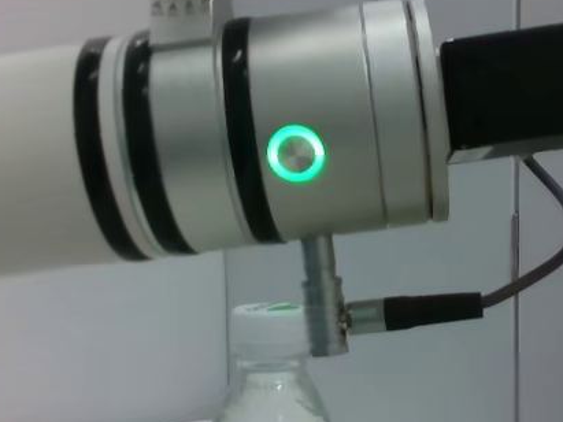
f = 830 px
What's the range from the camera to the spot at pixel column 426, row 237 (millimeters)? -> The depth is 600 millimeters.
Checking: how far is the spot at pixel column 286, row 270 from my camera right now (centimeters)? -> About 76.7 centimeters.
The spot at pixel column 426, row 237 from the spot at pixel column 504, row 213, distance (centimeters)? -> About 7.9 centimeters.
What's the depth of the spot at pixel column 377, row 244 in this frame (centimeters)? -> Looks like 64.9 centimeters.
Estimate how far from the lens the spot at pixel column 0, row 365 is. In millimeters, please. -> Around 752 millimeters.
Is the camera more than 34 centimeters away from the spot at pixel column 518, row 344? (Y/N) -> Y.
